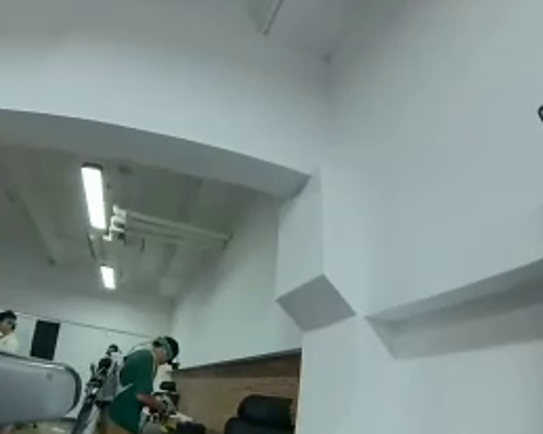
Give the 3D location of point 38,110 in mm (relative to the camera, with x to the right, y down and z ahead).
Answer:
(-939, -521, 1141)

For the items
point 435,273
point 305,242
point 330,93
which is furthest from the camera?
point 330,93

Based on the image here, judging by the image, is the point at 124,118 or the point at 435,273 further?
the point at 124,118

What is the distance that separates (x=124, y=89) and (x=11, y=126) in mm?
548

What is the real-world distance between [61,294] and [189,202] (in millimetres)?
3312

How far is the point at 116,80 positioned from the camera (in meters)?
1.376

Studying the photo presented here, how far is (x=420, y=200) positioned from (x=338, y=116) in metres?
0.856

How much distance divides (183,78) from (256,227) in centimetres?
147.4

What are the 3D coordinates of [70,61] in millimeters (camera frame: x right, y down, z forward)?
(-903, -817, 1340)

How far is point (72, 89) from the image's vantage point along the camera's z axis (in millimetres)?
1261

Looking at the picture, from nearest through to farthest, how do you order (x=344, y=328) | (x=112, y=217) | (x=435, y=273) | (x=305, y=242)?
(x=435, y=273) → (x=344, y=328) → (x=305, y=242) → (x=112, y=217)

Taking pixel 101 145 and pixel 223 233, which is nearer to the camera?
pixel 101 145

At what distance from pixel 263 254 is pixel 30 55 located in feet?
6.398

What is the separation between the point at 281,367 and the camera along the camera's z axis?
6.321 ft

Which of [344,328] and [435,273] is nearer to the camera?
[435,273]

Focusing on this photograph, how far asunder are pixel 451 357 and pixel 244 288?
1863 millimetres

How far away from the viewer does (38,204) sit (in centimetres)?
376.5

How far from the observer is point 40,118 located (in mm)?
1153

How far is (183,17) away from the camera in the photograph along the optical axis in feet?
5.924

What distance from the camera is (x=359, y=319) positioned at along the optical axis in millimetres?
1180

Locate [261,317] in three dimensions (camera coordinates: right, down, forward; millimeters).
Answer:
(-55, 686, 2134)

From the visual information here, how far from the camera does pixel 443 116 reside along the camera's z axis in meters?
1.120

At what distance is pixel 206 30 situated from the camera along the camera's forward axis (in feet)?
5.954
